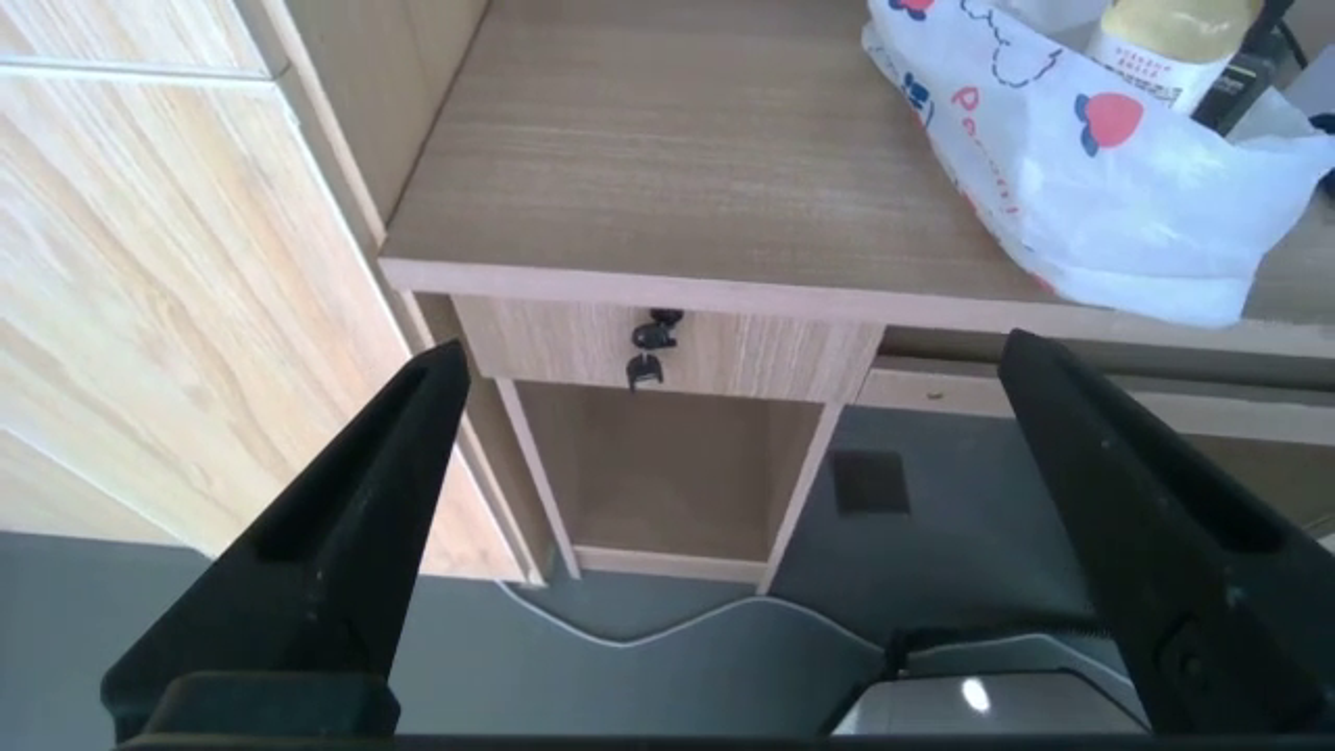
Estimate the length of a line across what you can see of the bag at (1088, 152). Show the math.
True size: about 30.8 cm
Edges: (864, 36), (1271, 247)
Size in pixels = sqrt((1271 - 864)^2 + (247 - 36)^2) = 458 px
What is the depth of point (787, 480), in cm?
76.5
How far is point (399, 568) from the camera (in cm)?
9.9
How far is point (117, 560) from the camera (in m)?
1.035
